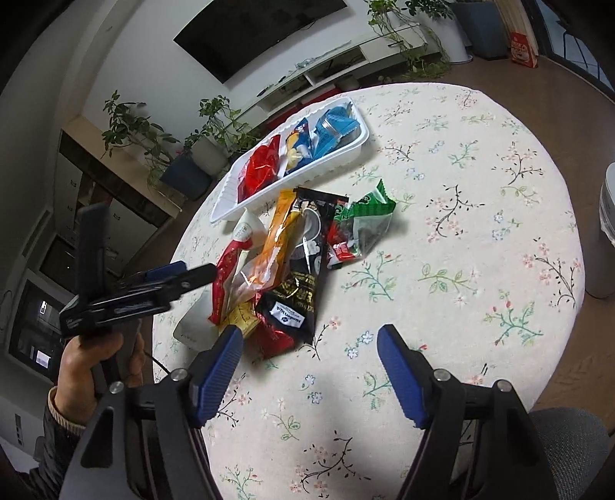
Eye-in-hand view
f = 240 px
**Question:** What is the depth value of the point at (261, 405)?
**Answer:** 16.9 cm

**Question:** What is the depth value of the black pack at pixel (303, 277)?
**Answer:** 17.9 cm

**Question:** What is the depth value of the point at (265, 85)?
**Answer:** 163.6 cm

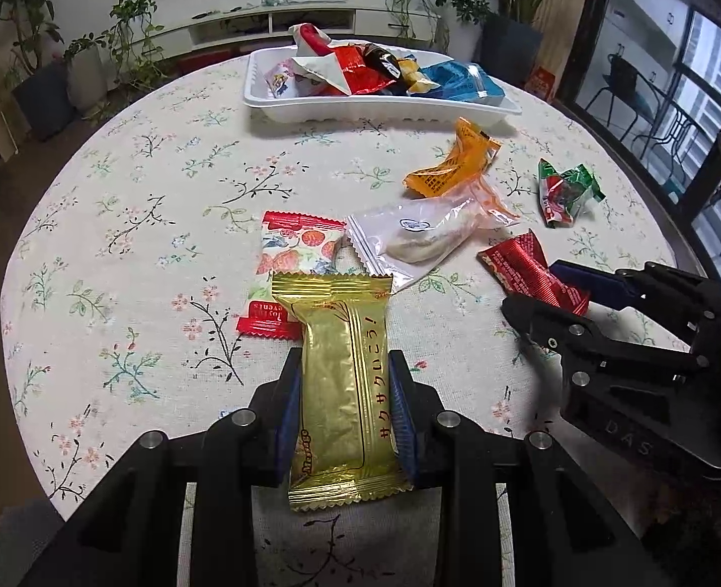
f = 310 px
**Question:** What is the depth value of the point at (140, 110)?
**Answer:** 28.4 cm

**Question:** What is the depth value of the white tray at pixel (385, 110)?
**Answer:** 26.0 cm

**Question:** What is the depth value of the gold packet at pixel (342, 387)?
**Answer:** 11.4 cm

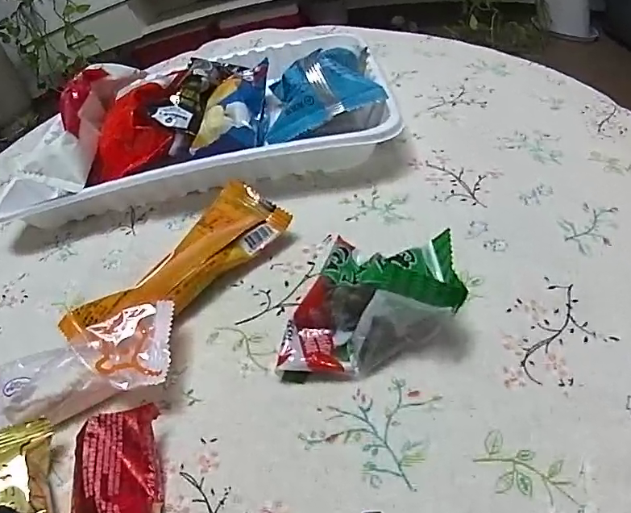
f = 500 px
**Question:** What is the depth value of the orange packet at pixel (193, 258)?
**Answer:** 22.0 cm

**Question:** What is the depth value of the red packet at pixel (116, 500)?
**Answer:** 13.7 cm

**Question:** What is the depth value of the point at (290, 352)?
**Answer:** 18.3 cm

